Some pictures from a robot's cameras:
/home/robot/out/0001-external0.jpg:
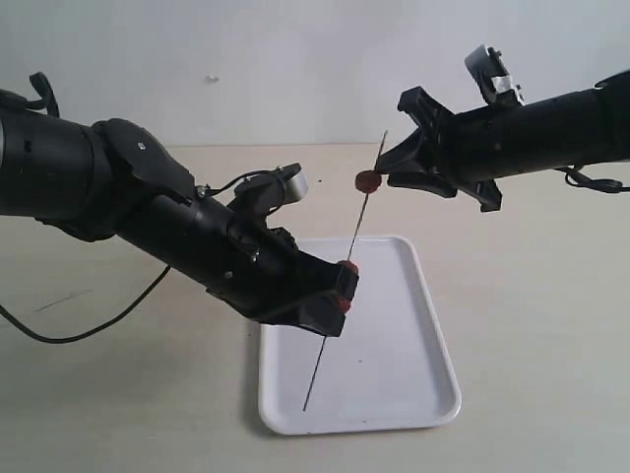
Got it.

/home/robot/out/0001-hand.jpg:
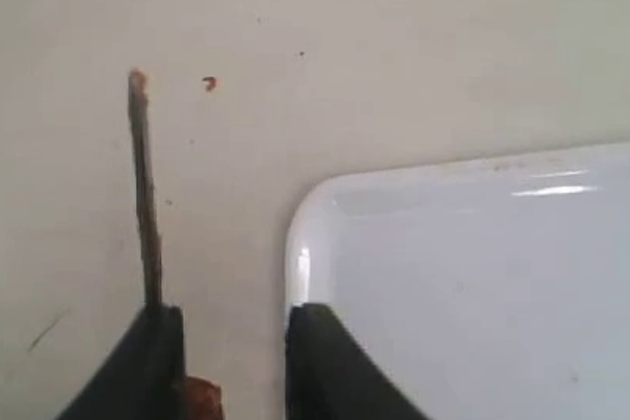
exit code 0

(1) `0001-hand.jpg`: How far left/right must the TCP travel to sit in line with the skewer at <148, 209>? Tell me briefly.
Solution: 4.3 cm to the left, approximately.
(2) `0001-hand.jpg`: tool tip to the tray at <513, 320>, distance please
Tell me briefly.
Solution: Close to 16.1 cm.
